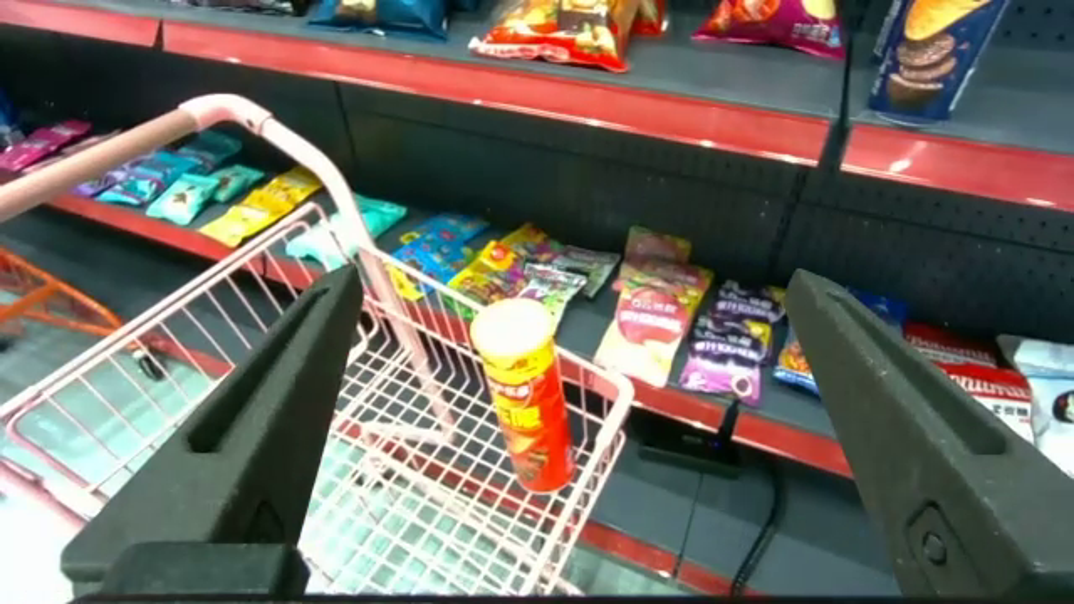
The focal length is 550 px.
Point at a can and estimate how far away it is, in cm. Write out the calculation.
Location: (524, 395)
Edge pixels: (491, 400), (563, 391)
Size in the image = sqrt((563 - 491)**2 + (400 - 391)**2) = 73 px
Real size ~ 6.4 cm
Distance from the camera = focal length * real size / size in the image = 550 * 6.4 / 73 = 48.2 cm
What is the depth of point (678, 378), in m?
0.783
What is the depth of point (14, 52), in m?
1.329
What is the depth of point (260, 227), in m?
1.055
